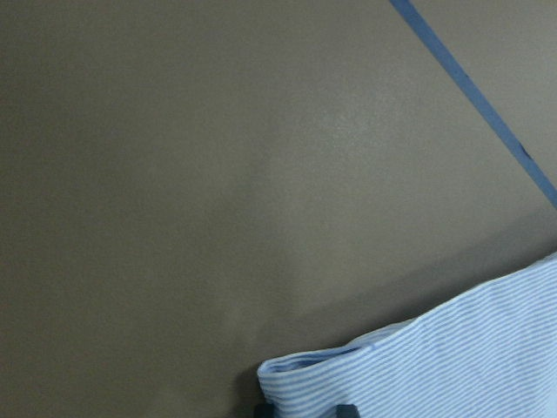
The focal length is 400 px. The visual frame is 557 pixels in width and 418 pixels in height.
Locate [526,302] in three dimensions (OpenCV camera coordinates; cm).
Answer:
(13.1, 4.8, 21.4)

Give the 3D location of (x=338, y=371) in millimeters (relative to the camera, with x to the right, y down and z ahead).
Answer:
(23, 62, 156)

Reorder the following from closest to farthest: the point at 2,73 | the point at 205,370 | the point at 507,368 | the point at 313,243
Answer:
the point at 2,73
the point at 205,370
the point at 313,243
the point at 507,368

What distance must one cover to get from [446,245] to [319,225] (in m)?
0.071

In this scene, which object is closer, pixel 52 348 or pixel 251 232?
pixel 52 348

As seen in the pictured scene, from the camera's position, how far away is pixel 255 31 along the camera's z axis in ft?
0.516

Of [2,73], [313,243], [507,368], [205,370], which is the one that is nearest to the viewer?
[2,73]

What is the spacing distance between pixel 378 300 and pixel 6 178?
0.494 feet

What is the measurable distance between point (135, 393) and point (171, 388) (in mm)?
12

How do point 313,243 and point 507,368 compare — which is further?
point 507,368

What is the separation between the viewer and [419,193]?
0.198m

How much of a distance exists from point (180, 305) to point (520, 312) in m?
0.177

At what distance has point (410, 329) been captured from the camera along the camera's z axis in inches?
6.80

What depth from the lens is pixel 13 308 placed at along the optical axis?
0.119 metres

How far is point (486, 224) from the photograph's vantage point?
0.702ft

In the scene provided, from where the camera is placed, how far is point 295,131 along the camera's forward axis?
0.165 meters

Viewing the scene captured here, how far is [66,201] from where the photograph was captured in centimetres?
12.6

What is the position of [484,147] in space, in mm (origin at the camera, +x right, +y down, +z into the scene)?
(112, -35, 221)

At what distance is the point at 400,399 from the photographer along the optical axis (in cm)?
17.2

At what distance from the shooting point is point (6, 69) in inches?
4.68

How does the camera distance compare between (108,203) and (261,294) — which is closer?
(108,203)

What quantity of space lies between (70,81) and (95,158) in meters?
0.025

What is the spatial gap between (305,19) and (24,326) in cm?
15.1
